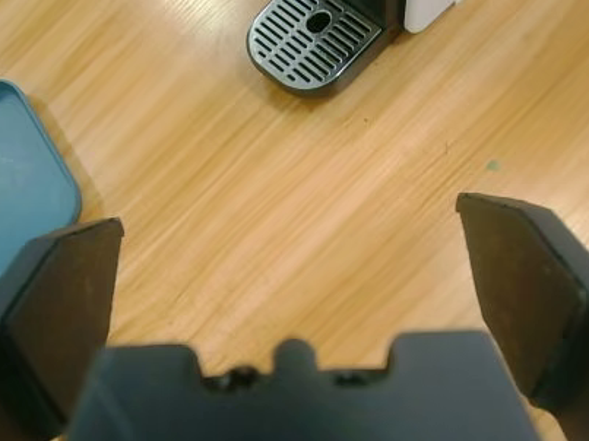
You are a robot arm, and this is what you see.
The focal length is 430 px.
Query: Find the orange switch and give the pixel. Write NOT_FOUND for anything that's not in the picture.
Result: NOT_FOUND
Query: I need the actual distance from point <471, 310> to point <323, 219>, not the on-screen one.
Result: Straight line: 11.4cm.
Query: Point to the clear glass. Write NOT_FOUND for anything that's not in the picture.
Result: NOT_FOUND
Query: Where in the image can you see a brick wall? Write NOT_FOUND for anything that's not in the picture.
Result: NOT_FOUND
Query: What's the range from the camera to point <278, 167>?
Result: Roughly 32.7cm.
